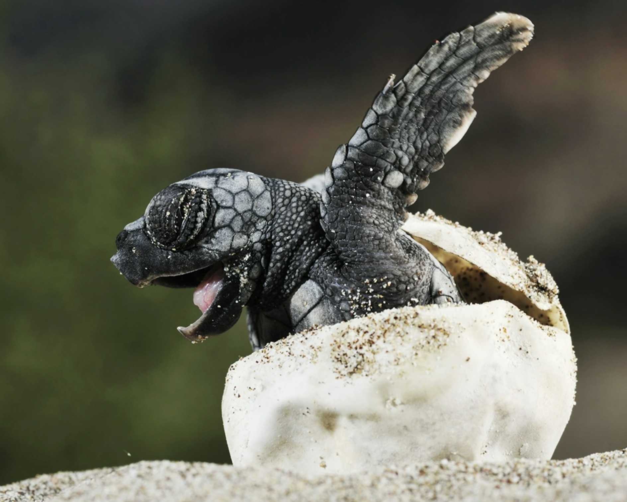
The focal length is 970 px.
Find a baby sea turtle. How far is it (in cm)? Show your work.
Location: (324, 216)
Edge pixels: (180, 329), (531, 34)
Span in the image = √((531 − 180)² + (329 − 34)²) = 459 px
Physical span ≈ 5.3 cm
Distance from the camera = focal length × physical span / span in the image = 970 × 5.3 / 459 = 11.2 cm
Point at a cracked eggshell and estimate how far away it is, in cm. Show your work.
Location: (415, 374)
Edge pixels: (225, 432), (566, 328)
Span in the image = √((566 − 225)² + (432 − 328)²) = 357 px
Physical span ≈ 3.8 cm
Distance from the camera = focal length × physical span / span in the image = 970 × 3.8 / 357 = 10.3 cm
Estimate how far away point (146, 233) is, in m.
0.115
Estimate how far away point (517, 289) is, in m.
0.121
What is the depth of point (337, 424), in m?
0.103
